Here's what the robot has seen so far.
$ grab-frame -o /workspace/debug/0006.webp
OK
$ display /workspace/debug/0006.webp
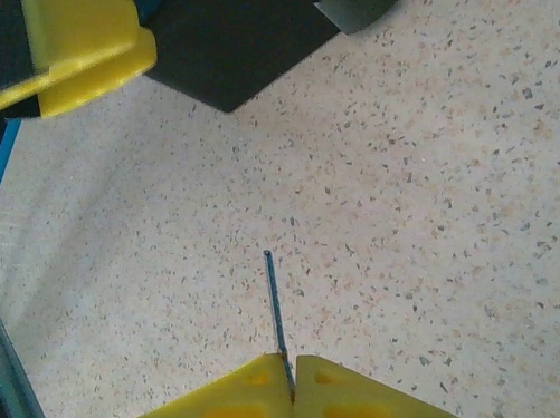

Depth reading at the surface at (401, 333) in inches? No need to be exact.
7 inches

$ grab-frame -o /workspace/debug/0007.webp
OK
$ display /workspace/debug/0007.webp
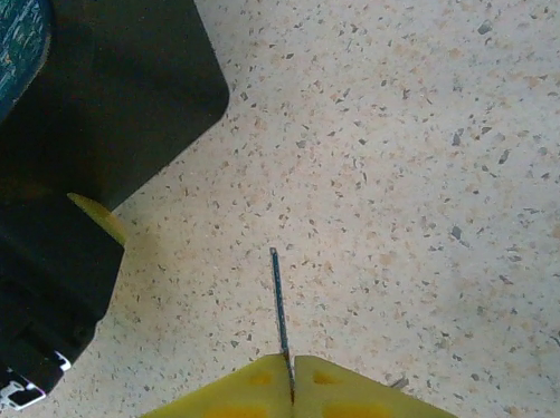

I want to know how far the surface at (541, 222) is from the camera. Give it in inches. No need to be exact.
5 inches

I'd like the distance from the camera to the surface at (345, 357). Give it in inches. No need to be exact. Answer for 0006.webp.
8 inches

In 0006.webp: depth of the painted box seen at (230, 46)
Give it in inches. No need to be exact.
9 inches

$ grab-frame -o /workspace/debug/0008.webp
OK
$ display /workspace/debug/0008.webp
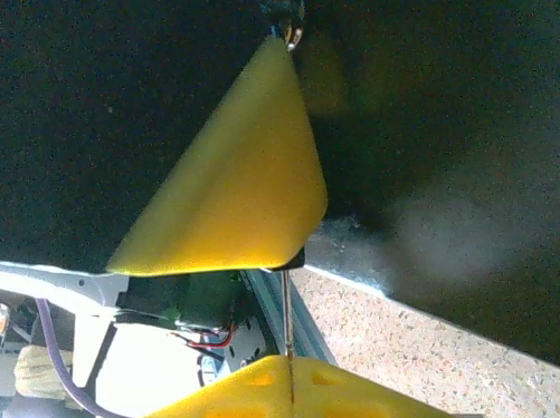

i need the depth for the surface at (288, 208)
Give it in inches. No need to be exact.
3 inches

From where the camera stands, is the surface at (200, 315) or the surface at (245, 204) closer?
The surface at (245, 204)

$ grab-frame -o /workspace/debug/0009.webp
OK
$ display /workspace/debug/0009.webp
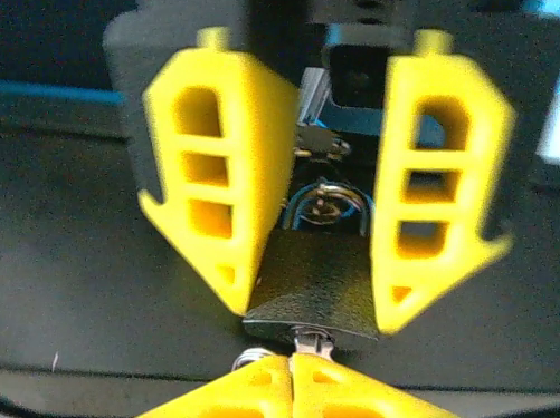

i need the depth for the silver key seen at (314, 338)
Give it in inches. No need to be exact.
4 inches

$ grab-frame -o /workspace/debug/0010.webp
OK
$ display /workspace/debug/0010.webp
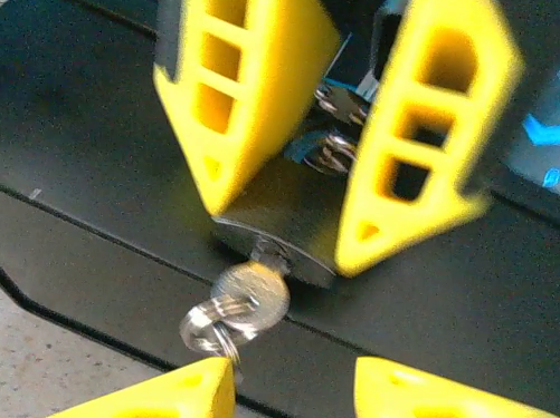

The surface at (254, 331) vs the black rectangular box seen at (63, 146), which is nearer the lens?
The surface at (254, 331)

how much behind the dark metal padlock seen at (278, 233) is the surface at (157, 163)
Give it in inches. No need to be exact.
1 inch

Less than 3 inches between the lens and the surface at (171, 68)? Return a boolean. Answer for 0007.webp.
False

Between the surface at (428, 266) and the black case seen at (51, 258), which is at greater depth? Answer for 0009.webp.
The black case seen at (51, 258)

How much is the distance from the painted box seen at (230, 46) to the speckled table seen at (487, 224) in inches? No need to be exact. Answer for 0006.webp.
6 inches

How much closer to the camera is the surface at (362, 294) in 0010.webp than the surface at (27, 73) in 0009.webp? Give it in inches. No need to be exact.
17 inches

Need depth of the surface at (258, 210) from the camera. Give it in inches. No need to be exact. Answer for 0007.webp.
8 inches

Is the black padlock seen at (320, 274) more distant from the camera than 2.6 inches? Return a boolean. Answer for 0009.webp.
True

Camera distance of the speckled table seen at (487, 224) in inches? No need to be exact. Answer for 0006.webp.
7 inches

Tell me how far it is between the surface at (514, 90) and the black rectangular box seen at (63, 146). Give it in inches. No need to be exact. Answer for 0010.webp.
4 inches

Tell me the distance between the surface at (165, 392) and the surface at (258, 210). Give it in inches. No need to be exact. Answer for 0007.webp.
4 inches

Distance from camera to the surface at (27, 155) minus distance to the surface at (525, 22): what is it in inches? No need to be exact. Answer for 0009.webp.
3 inches

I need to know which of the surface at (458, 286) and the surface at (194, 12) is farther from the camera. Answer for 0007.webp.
The surface at (194, 12)

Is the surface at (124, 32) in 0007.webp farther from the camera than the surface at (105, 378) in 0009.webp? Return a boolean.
True

